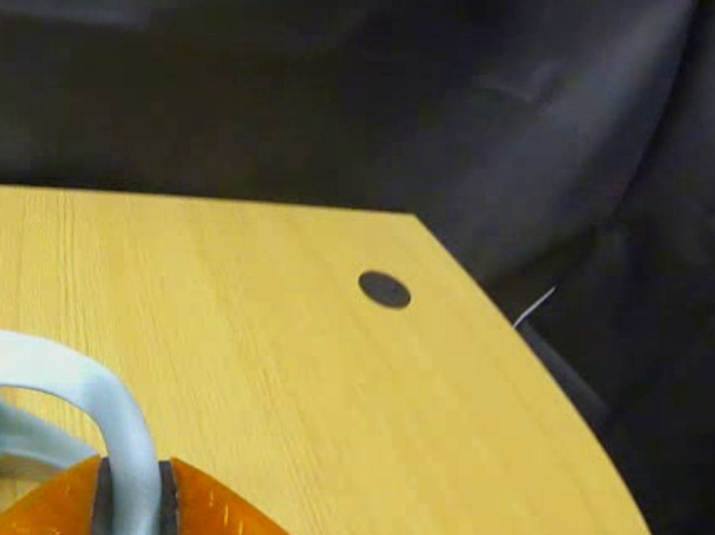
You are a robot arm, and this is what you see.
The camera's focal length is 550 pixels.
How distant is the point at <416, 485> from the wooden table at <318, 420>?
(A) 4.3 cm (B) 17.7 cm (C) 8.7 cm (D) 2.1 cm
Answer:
(C) 8.7 cm
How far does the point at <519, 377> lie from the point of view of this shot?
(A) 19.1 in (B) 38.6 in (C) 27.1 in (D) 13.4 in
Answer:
(A) 19.1 in
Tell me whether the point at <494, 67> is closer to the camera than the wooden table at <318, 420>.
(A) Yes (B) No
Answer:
(B) No
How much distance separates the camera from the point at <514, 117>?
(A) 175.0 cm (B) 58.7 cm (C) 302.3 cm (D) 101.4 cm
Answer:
(B) 58.7 cm
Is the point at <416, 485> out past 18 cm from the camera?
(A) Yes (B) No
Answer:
(A) Yes
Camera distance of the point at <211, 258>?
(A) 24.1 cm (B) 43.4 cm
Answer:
(B) 43.4 cm
